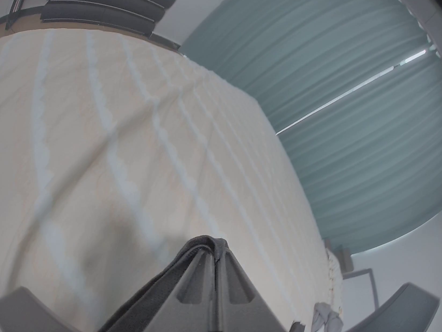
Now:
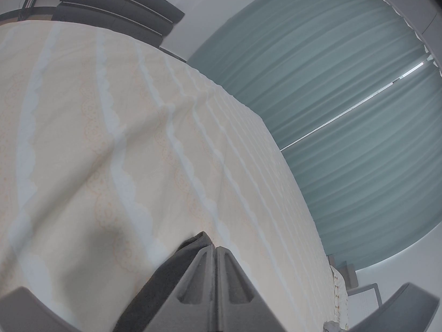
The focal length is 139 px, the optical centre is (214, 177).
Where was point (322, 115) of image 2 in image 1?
[320, 97]
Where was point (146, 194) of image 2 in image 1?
[135, 174]
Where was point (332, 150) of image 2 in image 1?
[330, 133]
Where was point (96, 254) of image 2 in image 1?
[98, 218]
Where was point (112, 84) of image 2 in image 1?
[103, 85]
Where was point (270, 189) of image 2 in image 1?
[258, 170]
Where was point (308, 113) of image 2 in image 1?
[307, 95]
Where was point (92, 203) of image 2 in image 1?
[95, 182]
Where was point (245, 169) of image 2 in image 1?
[230, 151]
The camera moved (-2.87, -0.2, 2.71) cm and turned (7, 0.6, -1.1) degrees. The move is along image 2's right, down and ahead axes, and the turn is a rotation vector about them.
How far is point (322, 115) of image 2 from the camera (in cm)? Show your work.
Same point in image 1: (320, 97)
Lens distortion: too large to triangulate
Depth by eye ≈ 96.6 cm
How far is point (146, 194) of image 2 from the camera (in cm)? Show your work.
Same point in image 1: (135, 174)
Lens distortion: too large to triangulate
Depth by eye ≈ 10.3 cm
